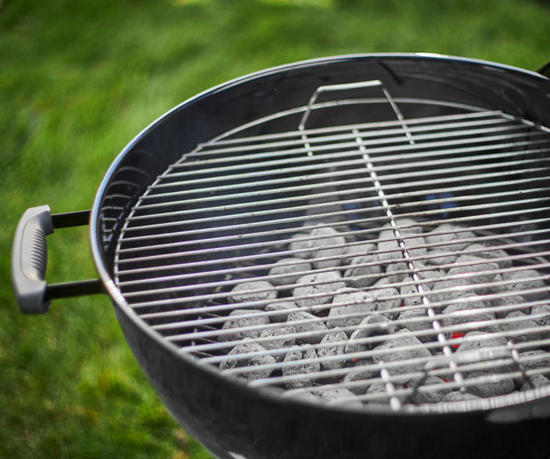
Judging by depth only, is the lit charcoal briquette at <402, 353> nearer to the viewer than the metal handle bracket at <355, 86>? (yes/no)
yes
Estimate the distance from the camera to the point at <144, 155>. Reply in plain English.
The range from the camera to the point at <144, 155> is 73.7 centimetres.
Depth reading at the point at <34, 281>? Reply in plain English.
The point at <34, 281> is at a depth of 58.7 centimetres.
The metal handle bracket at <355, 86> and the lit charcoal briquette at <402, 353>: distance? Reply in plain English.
A straight line from the metal handle bracket at <355, 86> to the lit charcoal briquette at <402, 353> would be 32.3 centimetres long.
